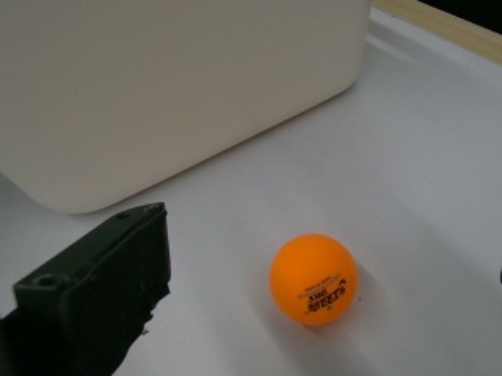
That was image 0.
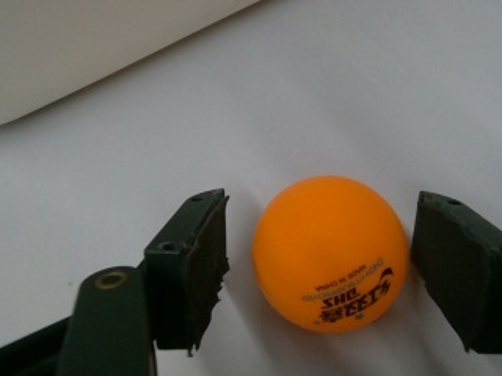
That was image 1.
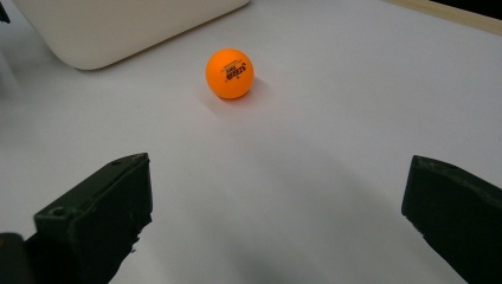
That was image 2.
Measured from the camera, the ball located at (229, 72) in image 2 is 20 cm away.
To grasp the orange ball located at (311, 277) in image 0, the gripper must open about 4 cm.
